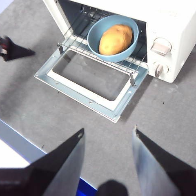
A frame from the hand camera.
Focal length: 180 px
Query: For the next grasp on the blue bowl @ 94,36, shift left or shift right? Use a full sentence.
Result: The side of the gripper that the blue bowl @ 94,36 is on is the left.
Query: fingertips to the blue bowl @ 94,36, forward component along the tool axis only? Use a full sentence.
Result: Moving straight along its axis, the tool tip reaches the level of the blue bowl @ 94,36 after 0.36 m.
